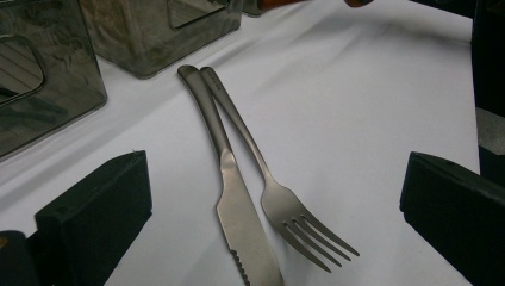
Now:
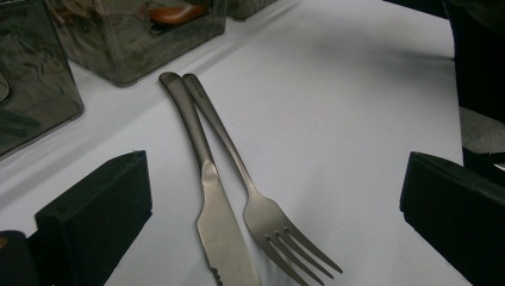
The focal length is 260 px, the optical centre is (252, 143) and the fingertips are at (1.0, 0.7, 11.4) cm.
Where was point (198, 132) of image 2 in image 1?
[217, 122]
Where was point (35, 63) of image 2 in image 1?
[62, 55]
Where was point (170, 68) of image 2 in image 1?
[189, 61]
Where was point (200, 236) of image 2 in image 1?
[220, 220]
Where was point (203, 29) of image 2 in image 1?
[219, 24]
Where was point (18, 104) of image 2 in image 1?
[47, 93]
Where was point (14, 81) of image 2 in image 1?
[47, 70]
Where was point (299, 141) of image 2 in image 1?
[313, 133]
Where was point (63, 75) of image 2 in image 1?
[89, 66]
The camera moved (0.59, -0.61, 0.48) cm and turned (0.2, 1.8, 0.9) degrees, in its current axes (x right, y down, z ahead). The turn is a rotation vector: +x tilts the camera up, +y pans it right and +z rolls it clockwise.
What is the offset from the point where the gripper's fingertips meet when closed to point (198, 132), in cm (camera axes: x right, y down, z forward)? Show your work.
Match in image 1: (217, 122)
Lens distortion: small
With the camera's turn undone = (217, 122) rotated by (-0.2, -1.8, -0.9) degrees = (208, 123)
Parallax in x = 208 - 198 = 10 px
Pixels from centre = 208 - 252 = -44 px
Depth = (focal length * move right - pixels from centre * move ahead) / parallax = (260 * 0.59 - (-44) * 0.48) / 10 = (153.4 - (-21.12)) / 10 = 174.52 / 10 = 17.5 cm
Right of the camera = (x - centre x) * depth / focal length = (198 - 252) * 17.5 / 260 = -3.6 cm
Down from the camera = (y - centre y) * depth / focal length = (132 - 143) * 17.5 / 260 = -0.7 cm
Offset = (right, down, depth) - fingertips = (-3.6, -0.7, 17.5) - (1.0, 0.7, 11.4) = (-4.6, -1.4, 6.1) cm
Between the fingers? no
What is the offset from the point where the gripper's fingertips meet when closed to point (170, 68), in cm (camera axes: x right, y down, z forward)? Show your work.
Match in image 1: (189, 61)
Lens distortion: small
With the camera's turn undone = (189, 61) rotated by (-0.2, -1.8, -0.9) degrees = (179, 62)
Parallax in x = 179 - 170 = 9 px, too small to triangulate
Depth by eye ~ 23.6 cm
Right of the camera = (x - centre x) * depth / focal length = (170 - 252) * 23.6 / 260 = -7.4 cm
Down from the camera = (y - centre y) * depth / focal length = (68 - 143) * 23.6 / 260 = -6.8 cm
Offset = (right, down, depth) - fingertips = (-7.4, -6.8, 23.6) - (1.0, 0.7, 11.4) = (-8.4, -7.5, 12.2) cm
Between the fingers? no
